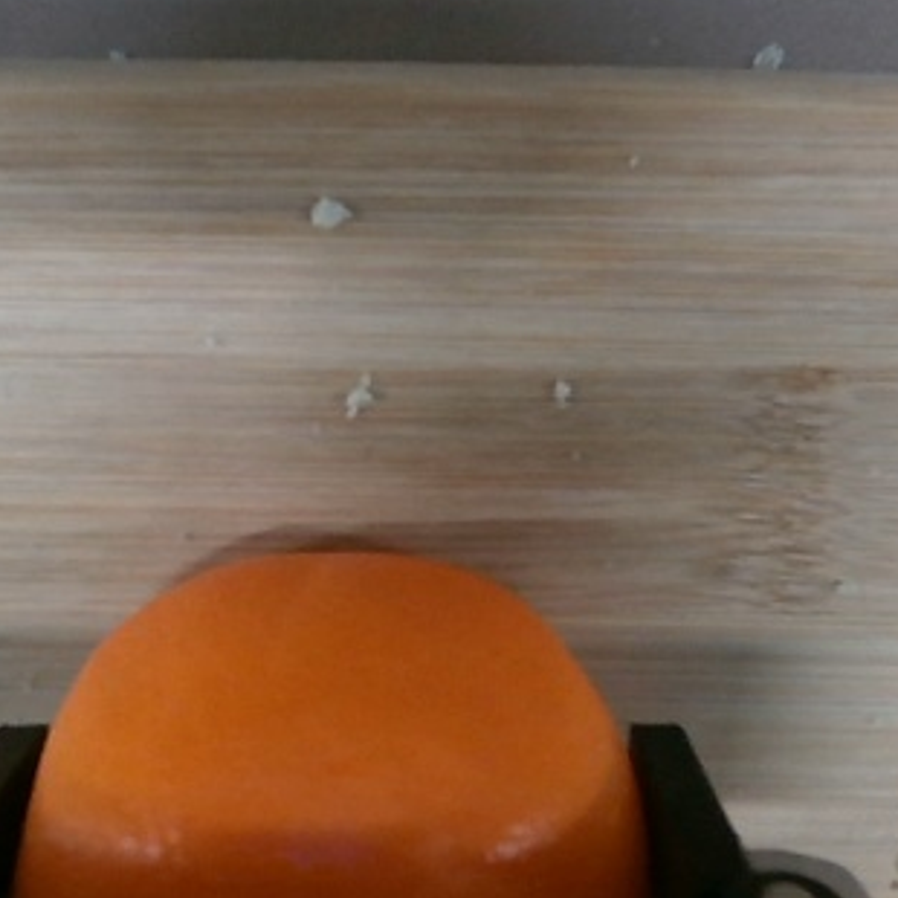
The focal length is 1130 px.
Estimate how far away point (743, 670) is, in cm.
15.9
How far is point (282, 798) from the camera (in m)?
0.11
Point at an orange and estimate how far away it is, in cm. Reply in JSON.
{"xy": [334, 786], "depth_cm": 11.2}
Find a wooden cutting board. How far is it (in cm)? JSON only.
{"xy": [812, 383], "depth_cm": 14.3}
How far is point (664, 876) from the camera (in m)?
0.12
